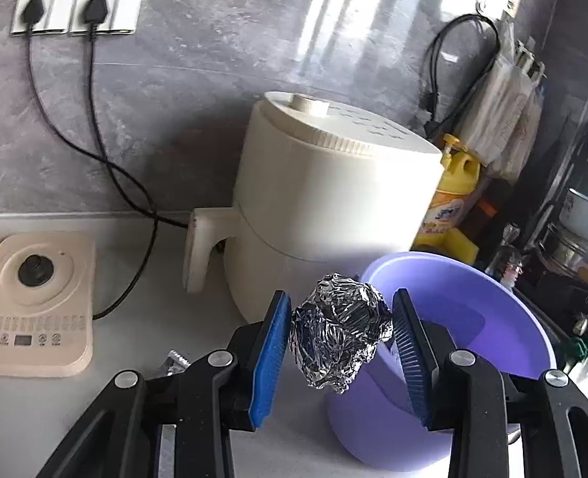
the spot at pixel <285, 304> observed depth:
11.8 centimetres
the spot at pixel <443, 228> camera depth:
63.1 centimetres
excess range of the spot at pixel <452, 227> relative to the spot at pixel <348, 372>:
53.3 centimetres
camera range to the spot at pixel <407, 171>:
28.1 centimetres
the spot at pixel <482, 60> depth from viewpoint:
50.1 centimetres
camera depth of the spot at pixel <426, 2>:
39.7 centimetres
